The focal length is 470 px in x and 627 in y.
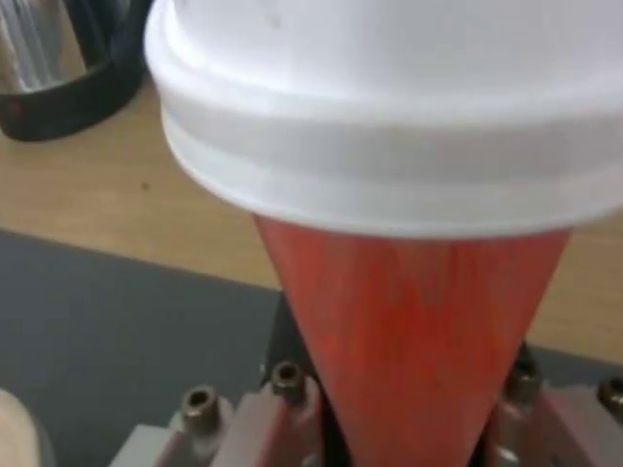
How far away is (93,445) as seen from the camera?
0.881ft

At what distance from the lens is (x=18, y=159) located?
487 mm

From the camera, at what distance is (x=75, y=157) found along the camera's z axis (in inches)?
18.77

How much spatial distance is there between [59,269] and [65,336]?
6.0cm

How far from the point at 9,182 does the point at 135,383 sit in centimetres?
26.5

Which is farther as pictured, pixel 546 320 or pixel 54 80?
pixel 54 80

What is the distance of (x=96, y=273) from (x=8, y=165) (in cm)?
19.9

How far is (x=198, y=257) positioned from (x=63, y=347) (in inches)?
3.87

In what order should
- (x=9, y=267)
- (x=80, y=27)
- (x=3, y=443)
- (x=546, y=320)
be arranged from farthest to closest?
(x=80, y=27) > (x=9, y=267) > (x=546, y=320) > (x=3, y=443)

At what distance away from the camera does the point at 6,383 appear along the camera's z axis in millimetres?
304

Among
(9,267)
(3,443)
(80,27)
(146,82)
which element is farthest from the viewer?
(146,82)

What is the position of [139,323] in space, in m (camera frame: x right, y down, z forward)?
(-0.117, 0.046, 0.324)

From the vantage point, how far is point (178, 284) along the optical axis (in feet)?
1.126

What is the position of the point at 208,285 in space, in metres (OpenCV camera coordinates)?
(-0.073, 0.028, 0.338)

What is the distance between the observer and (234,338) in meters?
0.304

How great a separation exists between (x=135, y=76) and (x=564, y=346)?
1.570 ft

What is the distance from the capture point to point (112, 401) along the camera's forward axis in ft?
0.938

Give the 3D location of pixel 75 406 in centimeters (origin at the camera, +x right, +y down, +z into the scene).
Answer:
(-14.1, 7.8, 28.8)

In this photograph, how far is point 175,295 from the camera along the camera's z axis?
0.335 meters

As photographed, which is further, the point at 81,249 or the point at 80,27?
the point at 80,27

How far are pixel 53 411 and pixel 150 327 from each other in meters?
0.065

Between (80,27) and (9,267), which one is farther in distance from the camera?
(80,27)

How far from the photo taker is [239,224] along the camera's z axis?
0.376 m
